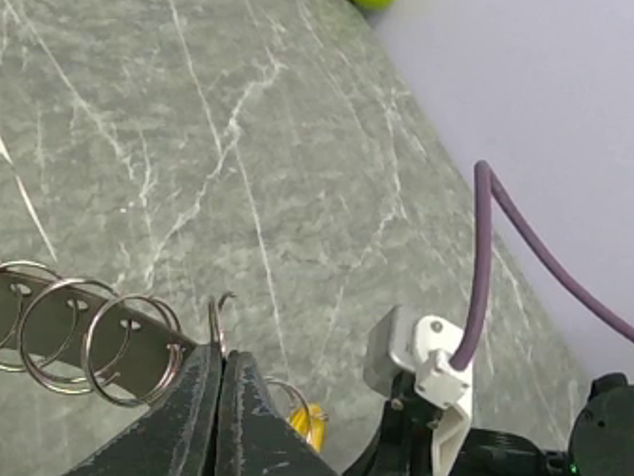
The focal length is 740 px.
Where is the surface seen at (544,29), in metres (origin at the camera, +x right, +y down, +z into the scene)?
(0.264, -0.242, 0.894)

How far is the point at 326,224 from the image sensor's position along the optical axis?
66.3 centimetres

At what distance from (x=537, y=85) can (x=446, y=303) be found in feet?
1.080

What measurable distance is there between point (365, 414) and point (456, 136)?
0.507m

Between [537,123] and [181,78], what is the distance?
47.1 cm

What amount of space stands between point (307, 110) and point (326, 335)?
268 millimetres

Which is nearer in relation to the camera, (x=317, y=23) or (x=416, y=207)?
(x=416, y=207)

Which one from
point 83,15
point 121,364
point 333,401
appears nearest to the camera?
point 121,364

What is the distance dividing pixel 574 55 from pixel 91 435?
2.345 ft

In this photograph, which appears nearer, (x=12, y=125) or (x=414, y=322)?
(x=414, y=322)

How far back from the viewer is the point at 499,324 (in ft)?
2.584

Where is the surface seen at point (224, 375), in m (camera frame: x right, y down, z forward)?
(-0.016, 0.024, 0.126)

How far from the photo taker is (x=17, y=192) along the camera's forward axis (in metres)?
0.446

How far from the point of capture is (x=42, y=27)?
544 mm

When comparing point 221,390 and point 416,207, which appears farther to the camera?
point 416,207

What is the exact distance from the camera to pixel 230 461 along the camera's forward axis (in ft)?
0.286

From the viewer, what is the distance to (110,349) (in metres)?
0.160

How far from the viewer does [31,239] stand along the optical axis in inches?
17.10

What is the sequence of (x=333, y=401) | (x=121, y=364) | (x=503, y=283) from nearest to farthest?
(x=121, y=364) → (x=333, y=401) → (x=503, y=283)

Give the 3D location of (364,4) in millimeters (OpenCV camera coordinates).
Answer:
(59, -300, 975)

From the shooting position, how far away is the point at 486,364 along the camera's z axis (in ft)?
2.381

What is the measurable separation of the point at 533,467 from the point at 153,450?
319 millimetres

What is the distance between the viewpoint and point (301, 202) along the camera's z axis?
2.149 ft
